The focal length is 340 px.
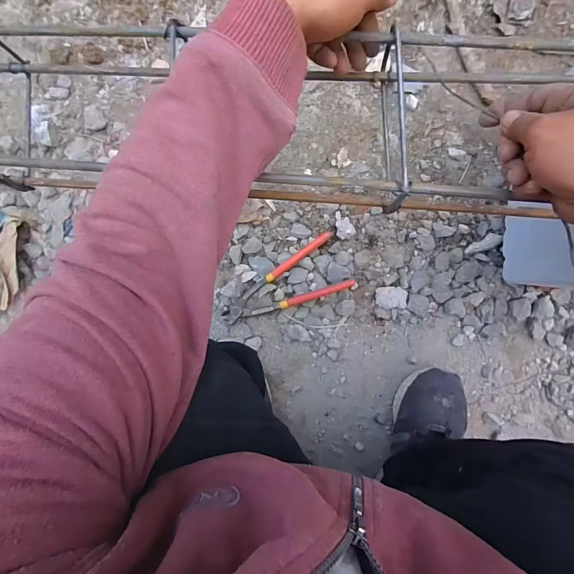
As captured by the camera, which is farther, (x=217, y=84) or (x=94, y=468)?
(x=217, y=84)

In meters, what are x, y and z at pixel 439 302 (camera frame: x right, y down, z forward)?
(0.247, 0.026, 0.551)

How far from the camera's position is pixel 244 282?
0.573m

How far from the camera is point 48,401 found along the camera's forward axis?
6.39 inches

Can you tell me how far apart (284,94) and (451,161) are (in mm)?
396

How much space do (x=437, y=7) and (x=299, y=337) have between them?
0.543 metres

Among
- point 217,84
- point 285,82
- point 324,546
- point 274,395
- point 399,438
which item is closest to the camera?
point 324,546

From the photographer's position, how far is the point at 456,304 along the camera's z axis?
0.550 m

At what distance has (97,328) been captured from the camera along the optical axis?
0.622 ft

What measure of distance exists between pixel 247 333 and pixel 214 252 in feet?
1.175

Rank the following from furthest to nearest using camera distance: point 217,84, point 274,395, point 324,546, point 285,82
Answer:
1. point 274,395
2. point 285,82
3. point 217,84
4. point 324,546

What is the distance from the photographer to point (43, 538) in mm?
135

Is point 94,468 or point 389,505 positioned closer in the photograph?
point 94,468

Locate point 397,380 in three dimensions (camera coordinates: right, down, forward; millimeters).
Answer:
(181, 152, 558)

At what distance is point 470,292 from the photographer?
1.800ft

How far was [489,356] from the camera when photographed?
1.815ft

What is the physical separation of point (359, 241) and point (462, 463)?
0.341 metres

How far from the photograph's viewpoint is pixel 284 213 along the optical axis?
0.559 metres

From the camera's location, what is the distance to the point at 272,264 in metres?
0.567

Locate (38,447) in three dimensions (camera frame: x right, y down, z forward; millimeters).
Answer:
(-111, 72, 153)

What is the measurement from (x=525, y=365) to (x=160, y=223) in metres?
0.591

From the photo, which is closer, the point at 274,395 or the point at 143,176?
the point at 143,176

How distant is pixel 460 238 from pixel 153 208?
0.482m
